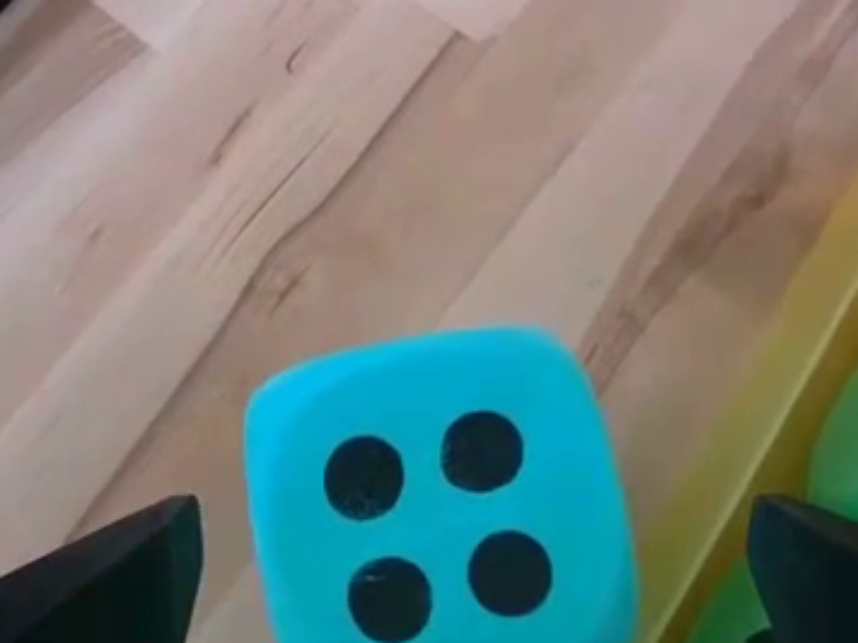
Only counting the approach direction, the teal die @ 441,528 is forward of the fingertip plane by 5 cm.
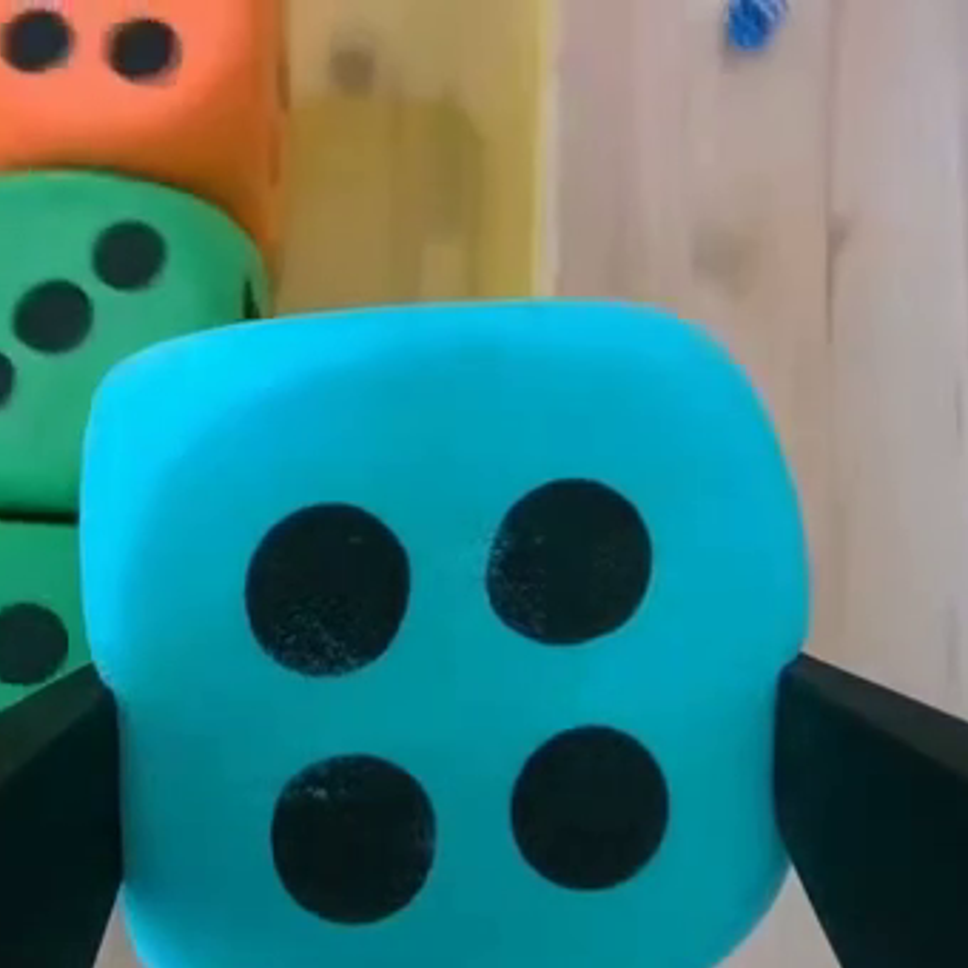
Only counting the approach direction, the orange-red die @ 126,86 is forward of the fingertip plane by 13 cm.
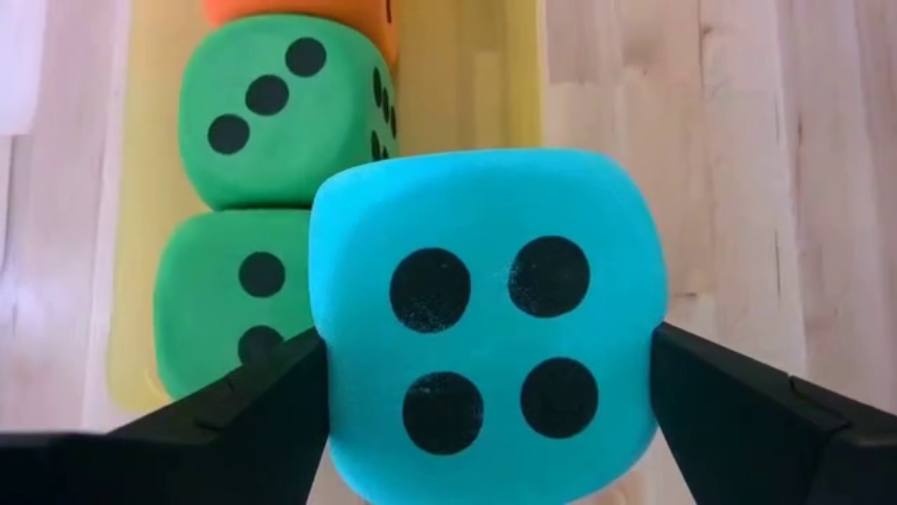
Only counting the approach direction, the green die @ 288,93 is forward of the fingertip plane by 9 cm.
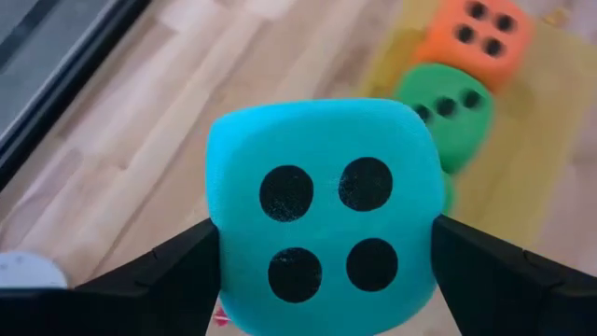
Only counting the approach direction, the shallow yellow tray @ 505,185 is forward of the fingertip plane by 19 cm.
